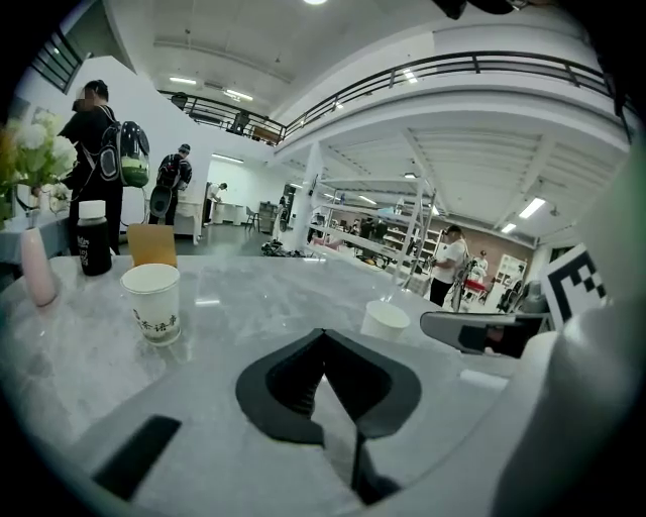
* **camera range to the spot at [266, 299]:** 0.30 meters
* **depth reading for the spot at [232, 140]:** 3.31 meters
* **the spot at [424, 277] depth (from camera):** 2.00 meters
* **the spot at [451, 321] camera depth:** 0.11 meters
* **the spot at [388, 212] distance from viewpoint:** 1.71 meters
